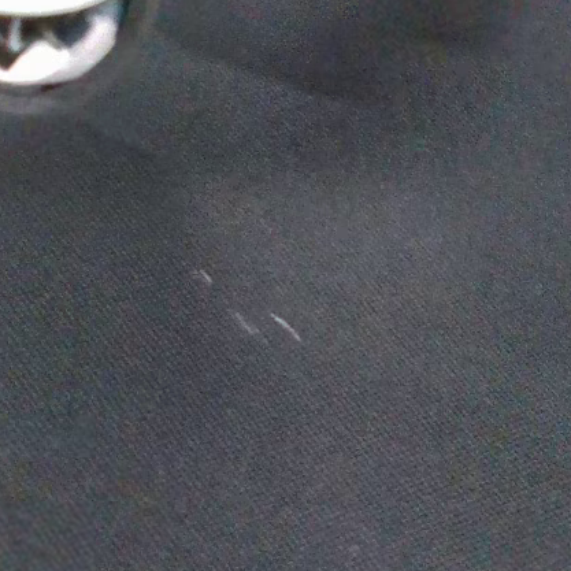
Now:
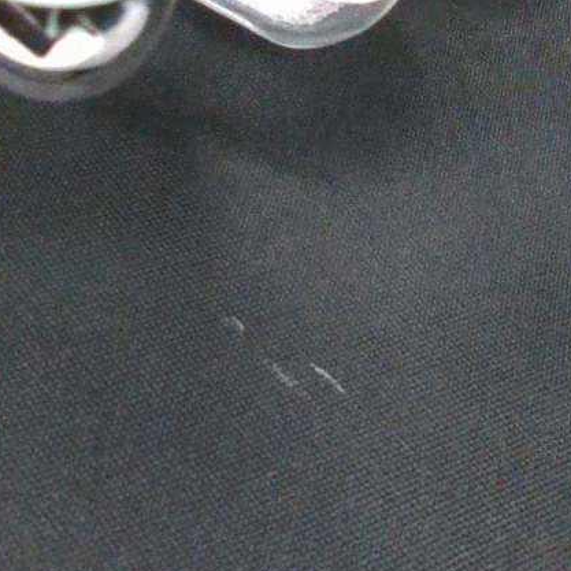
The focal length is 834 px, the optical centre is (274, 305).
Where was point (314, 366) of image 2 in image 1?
[274, 316]
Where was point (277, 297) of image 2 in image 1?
[242, 254]
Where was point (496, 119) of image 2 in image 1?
[452, 99]
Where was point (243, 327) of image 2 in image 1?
[210, 280]
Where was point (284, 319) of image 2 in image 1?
[247, 274]
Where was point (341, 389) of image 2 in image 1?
[298, 338]
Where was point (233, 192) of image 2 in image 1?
[204, 158]
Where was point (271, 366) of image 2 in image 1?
[235, 315]
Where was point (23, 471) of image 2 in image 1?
[3, 401]
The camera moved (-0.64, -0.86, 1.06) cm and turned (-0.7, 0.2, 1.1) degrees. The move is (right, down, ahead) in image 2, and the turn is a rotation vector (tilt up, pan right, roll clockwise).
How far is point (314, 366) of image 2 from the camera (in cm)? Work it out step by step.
Same point in image 1: (274, 316)
Lens distortion: small
Without the rotation = (274, 316) rotated by (0.7, -0.2, -1.1) degrees = (271, 306)
Disparity in y = 306 − 366 = -60 px
Pixels from centre = 306 − 305 = 1 px
Depth = (focal length × move down − pixels from centre × move ahead) ÷ disparity = (834 × (-0.86) − 1 × 1.06) ÷ (-60) = (-717.24 − 1.06) ÷ (-60) = -718.3 ÷ (-60) = 12.0 cm
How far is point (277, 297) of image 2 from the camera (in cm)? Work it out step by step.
Same point in image 1: (242, 254)
Lens distortion: small
Without the rotation = (242, 254) rotated by (0.7, -0.2, -1.1) degrees = (238, 244)
Disparity in y = 244 − 297 = -53 px
Pixels from centre = 244 − 305 = -61 px
Depth = (focal length × move down − pixels from centre × move ahead) ÷ disparity = (834 × (-0.86) − (-61) × 1.06) ÷ (-53) = (-717.24 − (-64.66)) ÷ (-53) = -652.58 ÷ (-53) = 12.3 cm
